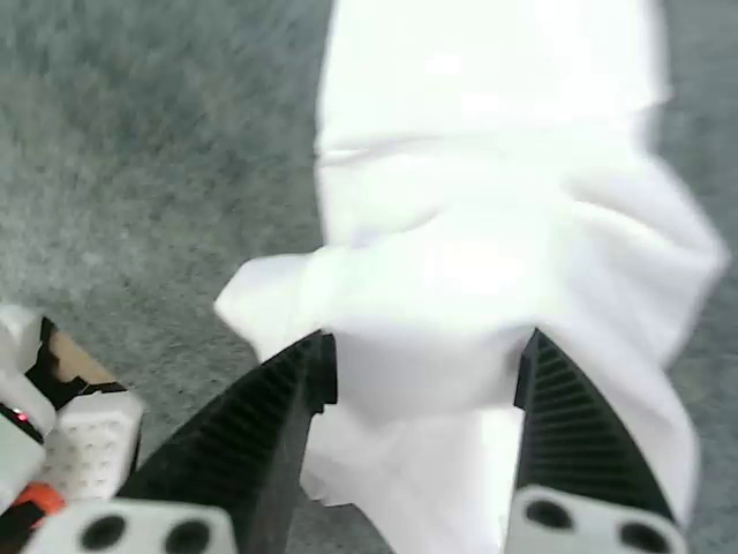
In camera coordinates, the point at [264, 391] has a depth of 107 mm.
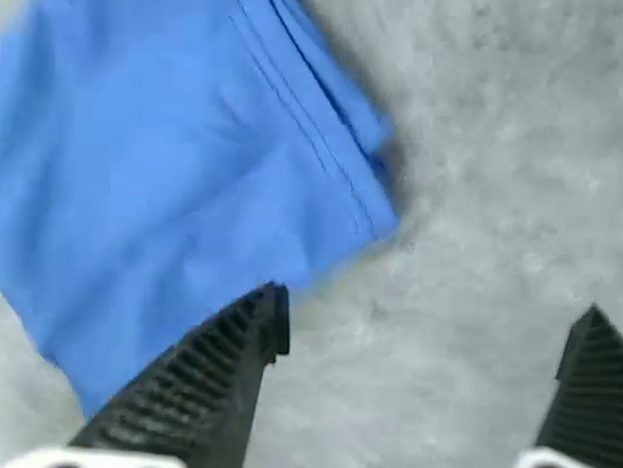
In camera coordinates, the point at [369, 262] has a depth of 225 mm.
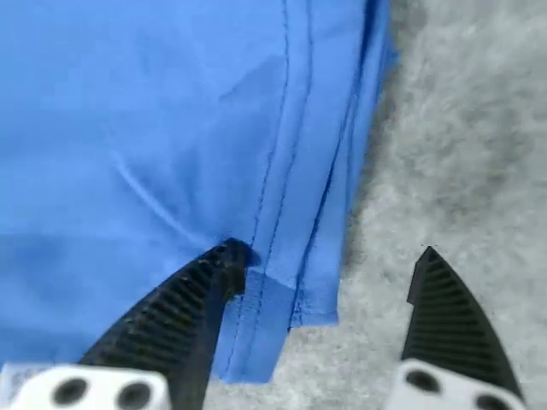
In camera coordinates, the blue shirt at [155, 128] has a depth of 116 mm.
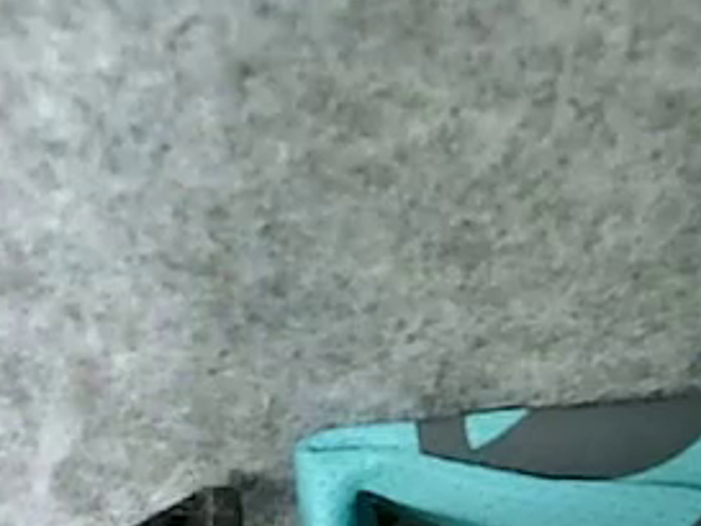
In camera coordinates, the point at [132, 178] has a depth of 107 mm.
